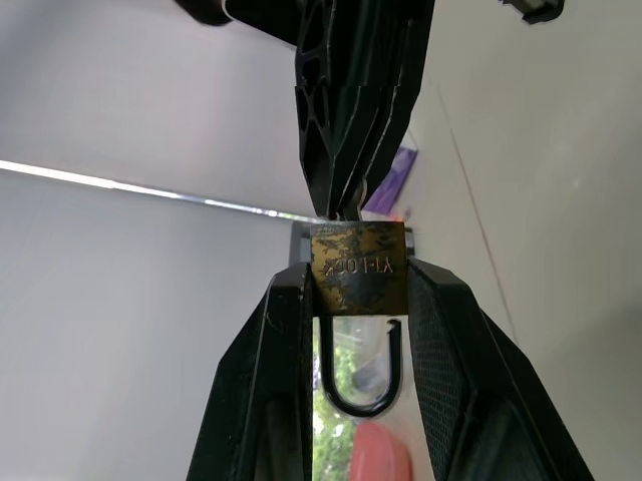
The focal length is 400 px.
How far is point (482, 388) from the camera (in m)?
0.06
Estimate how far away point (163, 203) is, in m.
0.91
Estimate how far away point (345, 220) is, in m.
0.11
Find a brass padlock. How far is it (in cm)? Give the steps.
Position in the image: (359, 263)
Edges: (311, 270), (407, 267)
Size in the image = sqrt((407 - 311)**2 + (270 - 267)**2) = 96 px
Real size ~ 2.3 cm
Depth = focal length * real size / size in the image = 400 * 2.3 / 96 = 9.6 cm
